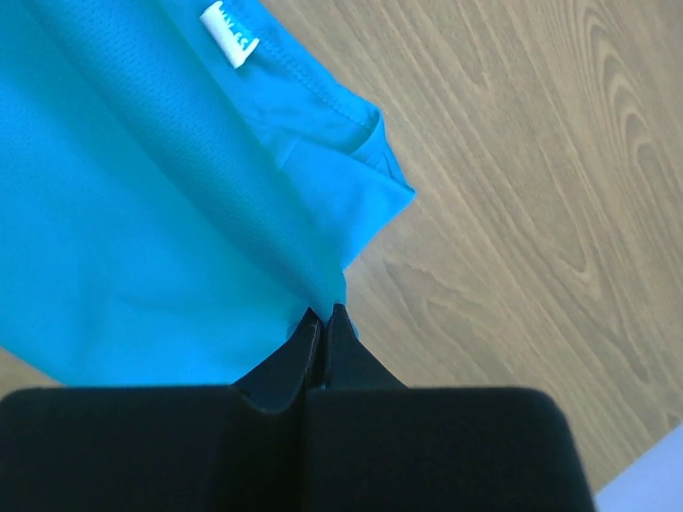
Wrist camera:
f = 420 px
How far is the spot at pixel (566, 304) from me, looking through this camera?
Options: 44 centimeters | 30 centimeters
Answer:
30 centimeters
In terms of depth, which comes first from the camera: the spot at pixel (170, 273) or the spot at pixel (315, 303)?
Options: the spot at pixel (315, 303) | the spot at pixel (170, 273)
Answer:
the spot at pixel (315, 303)
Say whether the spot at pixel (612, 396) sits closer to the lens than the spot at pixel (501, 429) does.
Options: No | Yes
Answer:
No
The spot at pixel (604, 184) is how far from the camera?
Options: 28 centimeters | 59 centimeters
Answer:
28 centimeters
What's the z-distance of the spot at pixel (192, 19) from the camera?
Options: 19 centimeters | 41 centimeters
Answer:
19 centimeters
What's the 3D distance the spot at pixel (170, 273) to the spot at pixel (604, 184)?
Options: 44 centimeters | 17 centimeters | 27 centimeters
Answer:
27 centimeters
